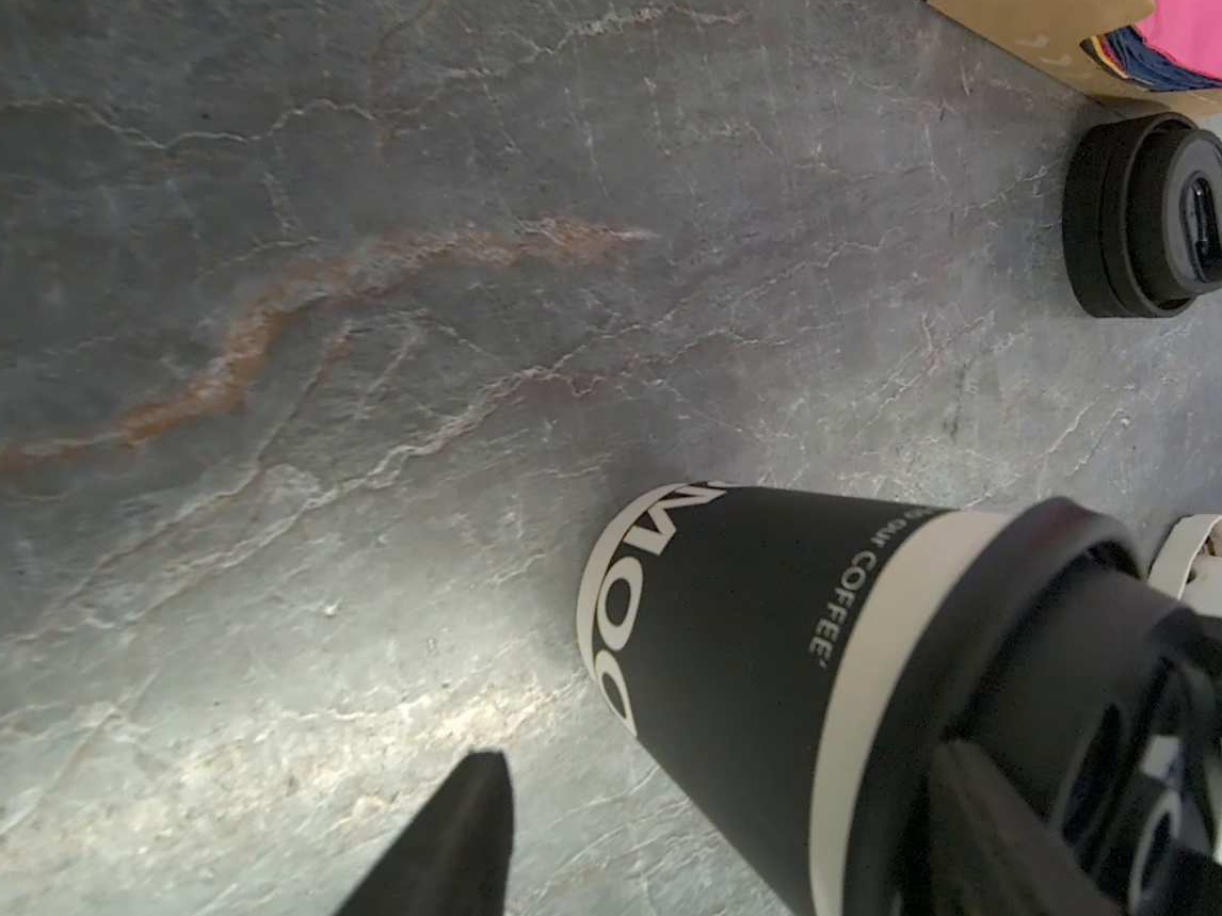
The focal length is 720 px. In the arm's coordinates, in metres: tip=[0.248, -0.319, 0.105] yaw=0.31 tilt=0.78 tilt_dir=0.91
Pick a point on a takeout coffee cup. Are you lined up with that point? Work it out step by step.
Takeout coffee cup: at (732, 662)
Where the gripper would land if lowered vertically: (439, 601)
Error right in the image ≈ 0.029 m
Error up in the image ≈ 0.001 m
Image right, in the arm's axes = (cos(yaw), sin(yaw)) = (cos(0.31), sin(0.31)) = (0.952, 0.305)
Image up, in the arm's axes = (-sin(yaw), cos(yaw)) = (-0.305, 0.952)
Move = error right · image right + error up · image up = 0.029 · (0.952, 0.305) + 0.001 · (-0.305, 0.952) = (0.027, 0.010) m
Goal = tip + move = (0.248, -0.319) + (0.027, 0.010) = (0.275, -0.309) m
Distance to move = √(0.027² + 0.010²) = 0.029 m
Lined up (within 0.02 m)? 0.029 ≥ 0.02, so no
